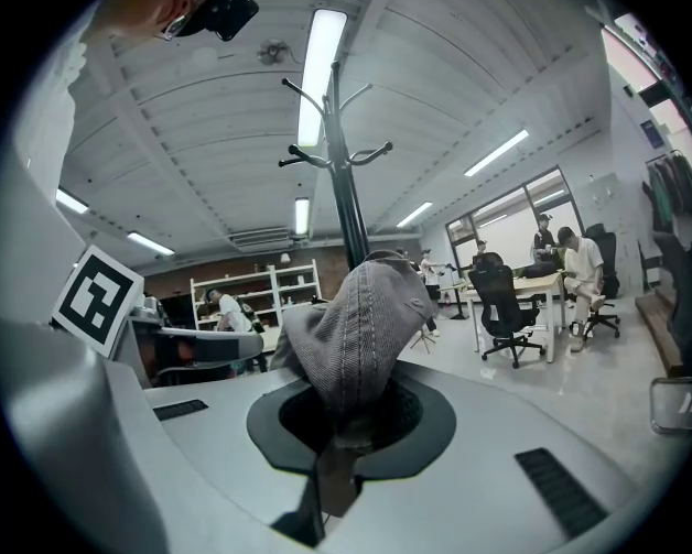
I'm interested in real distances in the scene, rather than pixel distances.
**Question:** Length of the straight line joining the spot at pixel (336, 151) and the spot at pixel (214, 216)? No need to be exact.
**Answer:** 3.4 metres

**Question:** Need depth of the spot at pixel (483, 258) from the camera. No need to be exact.
**Answer:** 1.2 metres

**Question:** Length of the straight line joining the spot at pixel (490, 239) and the spot at pixel (483, 258)? No need to be exact.
**Answer:** 3.1 metres

**Question:** Checking: how far is the spot at pixel (323, 206) from my camera right now? No need to be exact.
**Answer:** 3.2 metres

**Question:** Estimate depth: the spot at pixel (214, 216). No need to be exact.
**Answer:** 2.5 metres

**Question:** I'd like the distance from the camera to the spot at pixel (331, 285). No need to be exact.
**Answer:** 4.5 metres

**Question:** the depth at the spot at pixel (336, 151)? No need to be exact.
**Answer:** 0.4 metres

